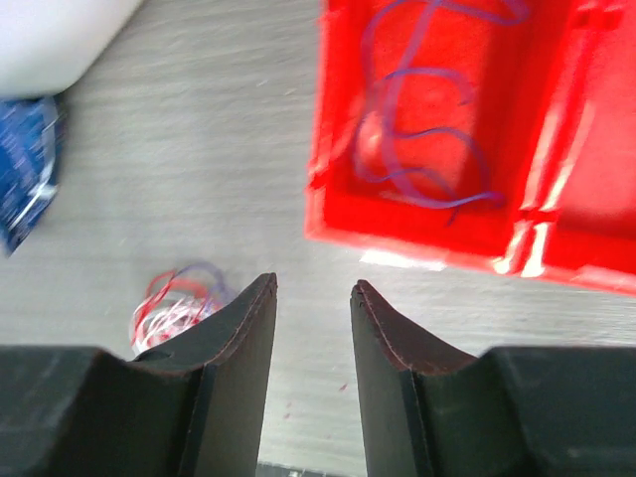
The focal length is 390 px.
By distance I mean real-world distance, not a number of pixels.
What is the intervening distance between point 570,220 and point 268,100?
229 millimetres

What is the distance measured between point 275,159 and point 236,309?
21.2 centimetres

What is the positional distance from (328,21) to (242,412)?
18.2 centimetres

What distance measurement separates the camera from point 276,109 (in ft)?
0.949

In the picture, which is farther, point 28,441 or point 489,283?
point 489,283

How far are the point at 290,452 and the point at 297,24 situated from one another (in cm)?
39.5

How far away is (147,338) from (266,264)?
14.5 centimetres

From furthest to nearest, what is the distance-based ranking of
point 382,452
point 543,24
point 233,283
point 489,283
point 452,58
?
point 233,283 → point 489,283 → point 452,58 → point 543,24 → point 382,452

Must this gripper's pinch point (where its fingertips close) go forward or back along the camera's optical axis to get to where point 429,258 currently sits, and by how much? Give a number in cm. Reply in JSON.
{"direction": "forward", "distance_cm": 6.6}

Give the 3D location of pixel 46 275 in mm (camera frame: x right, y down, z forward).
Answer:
(-285, 39, 401)

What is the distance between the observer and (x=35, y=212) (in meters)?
0.364

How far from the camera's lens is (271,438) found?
40.1 cm

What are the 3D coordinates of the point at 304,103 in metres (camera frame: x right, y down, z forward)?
(-0.011, -0.098, 0.283)

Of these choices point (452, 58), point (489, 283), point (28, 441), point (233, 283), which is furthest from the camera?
point (233, 283)

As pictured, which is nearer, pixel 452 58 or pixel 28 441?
pixel 28 441

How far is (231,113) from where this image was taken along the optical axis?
298mm

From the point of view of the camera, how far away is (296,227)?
0.316 m

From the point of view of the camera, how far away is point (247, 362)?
88mm

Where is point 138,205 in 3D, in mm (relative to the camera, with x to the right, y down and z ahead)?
(-161, -29, 345)

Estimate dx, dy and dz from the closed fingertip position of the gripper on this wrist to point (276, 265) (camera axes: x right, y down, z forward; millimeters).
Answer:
(-34, 6, 183)

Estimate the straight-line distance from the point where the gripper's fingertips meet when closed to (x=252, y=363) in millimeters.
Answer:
57

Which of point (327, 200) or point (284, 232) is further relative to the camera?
point (284, 232)

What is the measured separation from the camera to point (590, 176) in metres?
0.252

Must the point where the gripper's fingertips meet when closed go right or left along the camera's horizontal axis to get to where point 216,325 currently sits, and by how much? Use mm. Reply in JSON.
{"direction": "left", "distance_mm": 22}

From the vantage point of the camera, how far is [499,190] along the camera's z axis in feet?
0.783

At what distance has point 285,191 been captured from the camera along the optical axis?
30.9 cm

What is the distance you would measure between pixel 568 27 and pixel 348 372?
293 mm
